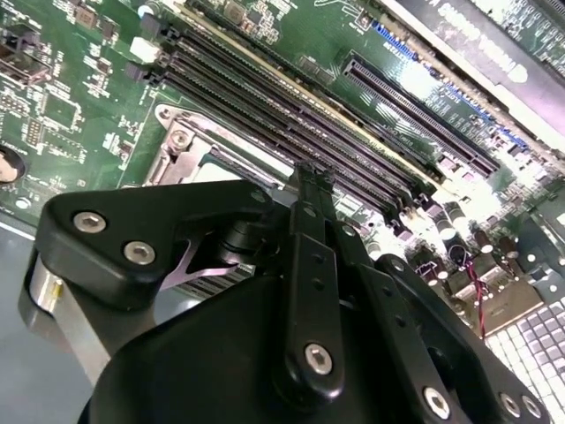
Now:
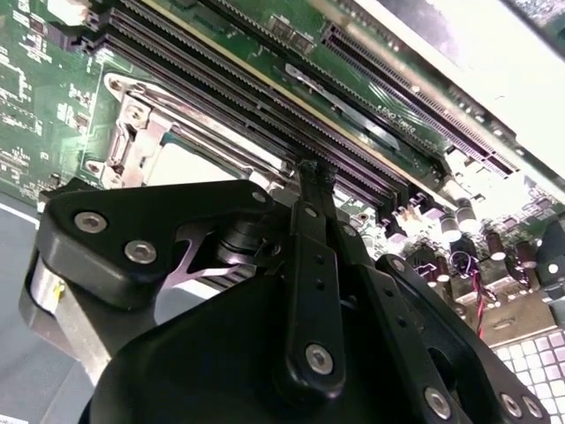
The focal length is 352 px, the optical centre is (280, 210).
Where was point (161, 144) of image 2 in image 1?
[200, 165]
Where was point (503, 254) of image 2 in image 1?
[491, 247]
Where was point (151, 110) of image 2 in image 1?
[195, 134]
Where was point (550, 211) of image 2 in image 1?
[522, 208]
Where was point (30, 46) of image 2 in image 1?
[92, 84]
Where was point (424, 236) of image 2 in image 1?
[423, 239]
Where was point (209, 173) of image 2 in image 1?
hidden
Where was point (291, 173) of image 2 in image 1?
hidden
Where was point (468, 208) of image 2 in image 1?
[458, 209]
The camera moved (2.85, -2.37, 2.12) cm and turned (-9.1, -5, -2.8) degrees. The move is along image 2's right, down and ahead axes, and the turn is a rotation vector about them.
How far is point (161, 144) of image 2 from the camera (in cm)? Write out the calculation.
Match in image 1: (200, 165)
Lens distortion: small
Corrected for the turn = (200, 165) rotated by (9.1, 5, 2.8) degrees = (233, 104)
Shift in x = 233 - 161 = 72 px
Pixels from centre = 233 - 280 = -47 px
Depth = (focal length · move right - pixels from centre · move ahead) / shift = (352 · 2.85 - (-47) · 2.12) / 72 = (1003.2 - (-99.64)) / 72 = 1102.84 / 72 = 15.3 cm
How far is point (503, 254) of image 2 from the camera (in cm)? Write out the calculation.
Match in image 1: (491, 247)
Lens distortion: small
Corrected for the turn = (491, 247) rotated by (9.1, 5, 2.8) degrees = (533, 203)
Shift in y = 203 - 254 = -51 px
Pixels from centre = 203 - 210 = -7 px
Depth = (focal length · move down - pixels from centre · move ahead) / shift = (352 · (-2.37) - (-7) · 2.12) / (-51) = (-834.24 - (-14.84)) / (-51) = -819.4 / (-51) = 16.1 cm
